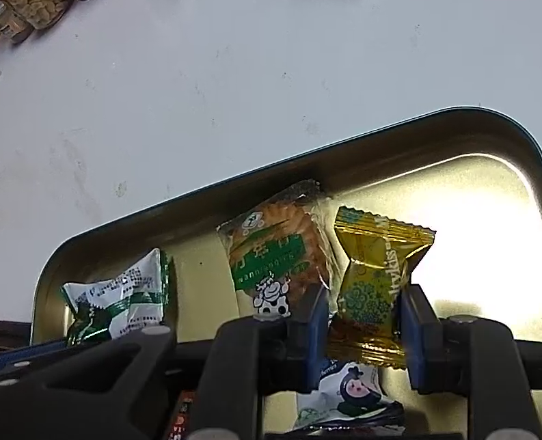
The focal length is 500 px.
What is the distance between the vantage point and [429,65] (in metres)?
0.28

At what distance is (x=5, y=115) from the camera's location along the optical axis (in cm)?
52.2

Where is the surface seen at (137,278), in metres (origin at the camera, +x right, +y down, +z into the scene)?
(-0.077, 0.034, 0.284)

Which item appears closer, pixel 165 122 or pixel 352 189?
pixel 352 189

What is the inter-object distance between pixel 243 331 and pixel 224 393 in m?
0.02

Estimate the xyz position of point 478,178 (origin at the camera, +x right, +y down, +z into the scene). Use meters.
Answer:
(0.100, -0.019, 0.231)

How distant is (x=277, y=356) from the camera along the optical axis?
10.0 centimetres

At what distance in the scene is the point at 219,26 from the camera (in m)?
0.39

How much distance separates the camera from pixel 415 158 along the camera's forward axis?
246mm

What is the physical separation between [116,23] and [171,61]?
5.01 inches

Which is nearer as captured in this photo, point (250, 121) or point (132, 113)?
point (250, 121)

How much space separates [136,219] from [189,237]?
34 mm

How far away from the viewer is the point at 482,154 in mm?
232

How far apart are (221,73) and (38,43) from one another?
1.096 ft

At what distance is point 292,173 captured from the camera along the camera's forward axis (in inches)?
10.27

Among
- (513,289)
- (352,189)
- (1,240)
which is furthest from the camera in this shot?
(1,240)

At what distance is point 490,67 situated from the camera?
0.26 m

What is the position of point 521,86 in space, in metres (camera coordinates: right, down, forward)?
(0.136, -0.073, 0.248)

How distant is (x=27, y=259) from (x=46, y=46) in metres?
0.28

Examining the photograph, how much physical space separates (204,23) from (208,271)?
220mm

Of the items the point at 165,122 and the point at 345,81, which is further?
the point at 165,122

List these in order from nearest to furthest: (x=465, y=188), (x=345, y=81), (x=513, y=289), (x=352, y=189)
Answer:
1. (x=513, y=289)
2. (x=465, y=188)
3. (x=352, y=189)
4. (x=345, y=81)

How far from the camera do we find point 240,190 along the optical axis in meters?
0.27
